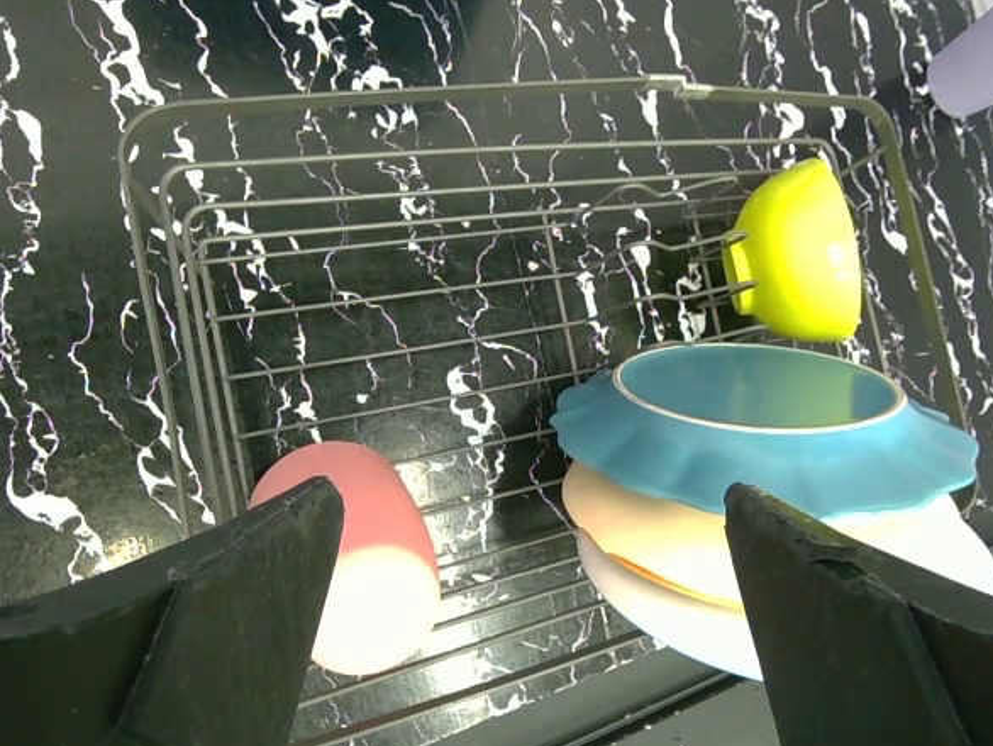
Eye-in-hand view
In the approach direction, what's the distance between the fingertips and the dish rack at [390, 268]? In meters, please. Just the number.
0.232
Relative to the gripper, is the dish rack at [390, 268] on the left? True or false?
True
